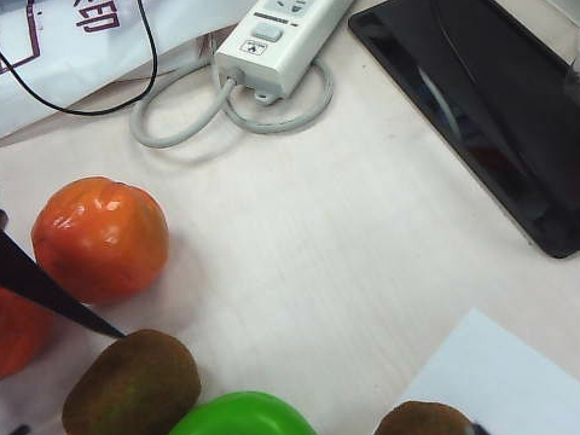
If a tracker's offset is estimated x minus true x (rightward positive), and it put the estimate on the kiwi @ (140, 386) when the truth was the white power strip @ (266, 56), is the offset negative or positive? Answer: negative
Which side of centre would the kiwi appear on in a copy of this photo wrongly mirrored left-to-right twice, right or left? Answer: left
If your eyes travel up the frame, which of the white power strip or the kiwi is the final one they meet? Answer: the white power strip
